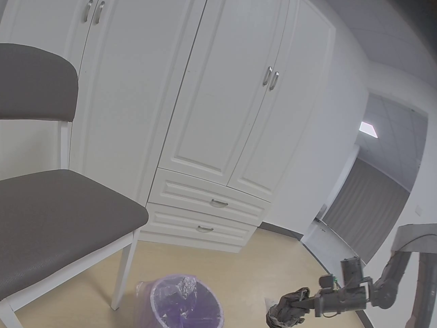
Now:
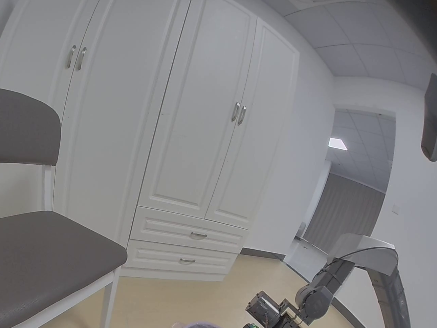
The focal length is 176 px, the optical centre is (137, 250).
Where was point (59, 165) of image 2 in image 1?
[76, 122]
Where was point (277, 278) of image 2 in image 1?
[292, 258]
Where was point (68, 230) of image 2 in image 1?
[87, 189]
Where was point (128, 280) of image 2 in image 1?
[144, 244]
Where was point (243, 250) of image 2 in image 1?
[263, 224]
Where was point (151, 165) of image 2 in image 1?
[174, 124]
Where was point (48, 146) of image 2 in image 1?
[65, 101]
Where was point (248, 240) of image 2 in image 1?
[269, 214]
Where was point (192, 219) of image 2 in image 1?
[214, 185]
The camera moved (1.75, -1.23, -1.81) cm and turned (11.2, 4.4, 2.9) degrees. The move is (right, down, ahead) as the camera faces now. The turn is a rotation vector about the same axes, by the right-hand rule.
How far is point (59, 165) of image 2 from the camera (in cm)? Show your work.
Match in image 1: (76, 122)
Lens distortion: too large to triangulate
Estimated depth ≈ 68.8 cm
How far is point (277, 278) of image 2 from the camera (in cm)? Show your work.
Match in image 1: (292, 258)
Lens distortion: too large to triangulate
Estimated depth ≈ 156.4 cm
